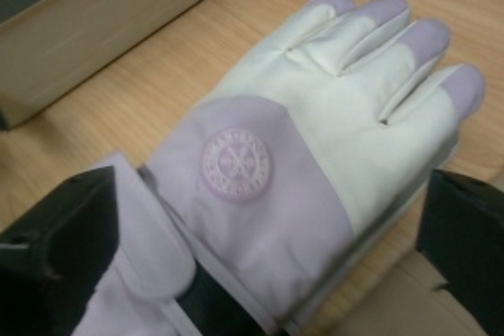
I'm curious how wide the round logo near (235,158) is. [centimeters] 2.7 cm
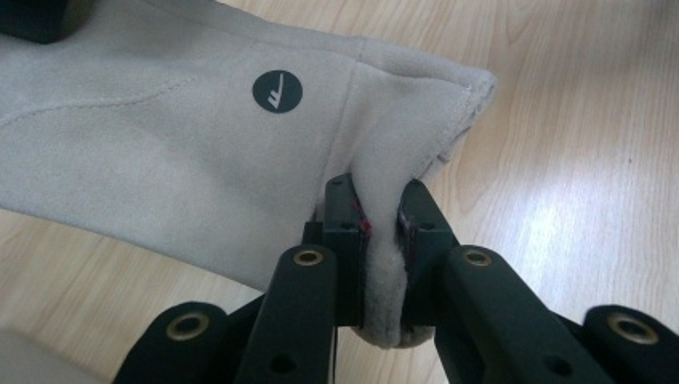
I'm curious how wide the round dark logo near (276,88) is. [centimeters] 2.2 cm
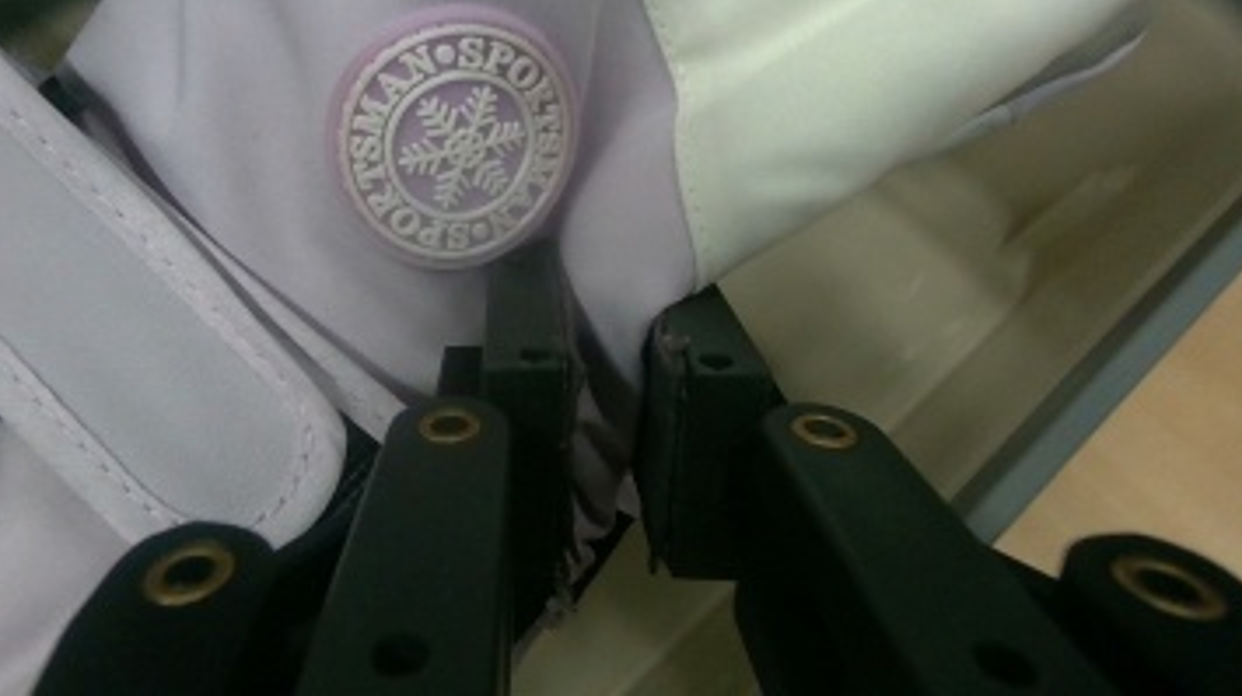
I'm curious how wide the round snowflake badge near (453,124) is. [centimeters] 2.6 cm
